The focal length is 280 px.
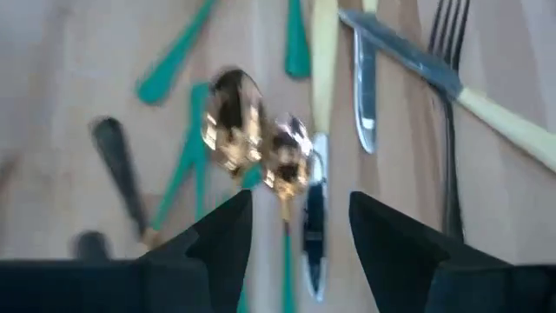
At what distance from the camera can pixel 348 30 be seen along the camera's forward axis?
0.209 metres

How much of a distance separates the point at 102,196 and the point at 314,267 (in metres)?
0.144

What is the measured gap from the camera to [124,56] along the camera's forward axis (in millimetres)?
202

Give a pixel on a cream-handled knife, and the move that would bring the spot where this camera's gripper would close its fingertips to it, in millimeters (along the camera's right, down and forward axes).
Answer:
(417, 70), offset (91, -79, 94)

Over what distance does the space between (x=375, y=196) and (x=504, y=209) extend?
8.7 centimetres

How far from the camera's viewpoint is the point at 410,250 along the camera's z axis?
6.7cm

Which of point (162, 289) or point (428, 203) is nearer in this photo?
point (162, 289)

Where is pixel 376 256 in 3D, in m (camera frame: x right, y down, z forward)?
(0.030, 0.030, 0.083)

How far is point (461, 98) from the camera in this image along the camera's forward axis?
0.200 meters

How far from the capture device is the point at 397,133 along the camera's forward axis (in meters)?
0.196

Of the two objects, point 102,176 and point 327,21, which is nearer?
point 102,176

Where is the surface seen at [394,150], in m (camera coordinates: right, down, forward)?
(0.081, -0.003, 0.193)

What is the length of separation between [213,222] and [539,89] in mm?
253

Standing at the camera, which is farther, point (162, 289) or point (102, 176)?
point (102, 176)

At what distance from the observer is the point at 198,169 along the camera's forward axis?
0.187 m

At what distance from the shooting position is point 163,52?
0.203 metres

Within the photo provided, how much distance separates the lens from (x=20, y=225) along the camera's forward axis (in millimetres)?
178

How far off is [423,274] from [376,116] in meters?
0.150

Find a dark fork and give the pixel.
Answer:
(447,113)
